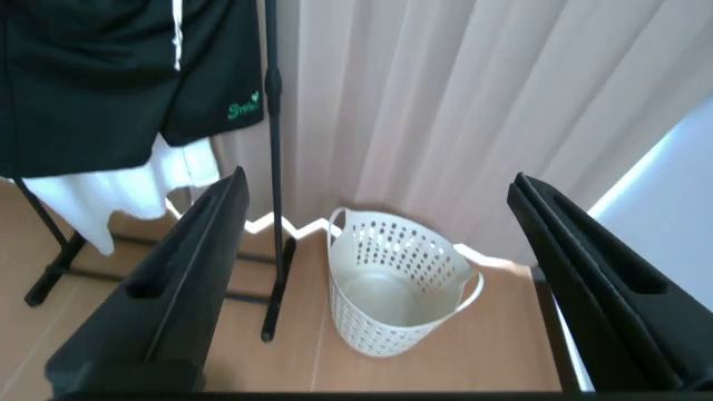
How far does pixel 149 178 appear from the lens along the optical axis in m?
0.94

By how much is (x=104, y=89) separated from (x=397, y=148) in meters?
0.78

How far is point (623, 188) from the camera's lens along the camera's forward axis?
1.11m

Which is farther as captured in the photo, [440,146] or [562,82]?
[440,146]

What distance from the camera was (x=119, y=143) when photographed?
70.3cm

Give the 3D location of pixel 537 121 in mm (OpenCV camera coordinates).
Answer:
(511, -226, 992)

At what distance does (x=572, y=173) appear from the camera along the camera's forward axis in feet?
3.65

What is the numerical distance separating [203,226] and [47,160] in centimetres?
73.2

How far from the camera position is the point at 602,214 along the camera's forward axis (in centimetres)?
120.4

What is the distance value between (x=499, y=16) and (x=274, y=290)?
3.449ft

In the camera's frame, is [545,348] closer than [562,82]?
No

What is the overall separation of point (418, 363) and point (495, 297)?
1.523 feet

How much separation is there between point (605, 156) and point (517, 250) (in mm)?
560

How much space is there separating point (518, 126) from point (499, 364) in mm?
817

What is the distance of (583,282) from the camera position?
86mm

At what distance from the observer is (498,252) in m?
1.50

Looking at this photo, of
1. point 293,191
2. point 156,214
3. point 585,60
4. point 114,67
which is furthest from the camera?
point 293,191

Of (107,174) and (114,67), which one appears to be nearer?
(114,67)

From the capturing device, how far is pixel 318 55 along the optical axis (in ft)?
3.01

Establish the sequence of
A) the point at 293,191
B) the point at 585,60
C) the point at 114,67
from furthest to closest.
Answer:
1. the point at 293,191
2. the point at 585,60
3. the point at 114,67

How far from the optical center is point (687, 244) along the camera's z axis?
0.85 metres

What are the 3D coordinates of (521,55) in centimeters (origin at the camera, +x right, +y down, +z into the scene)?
(40.1, -35.3, 84.8)

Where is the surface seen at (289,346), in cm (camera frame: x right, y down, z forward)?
(-20.9, 46.7, 116.1)
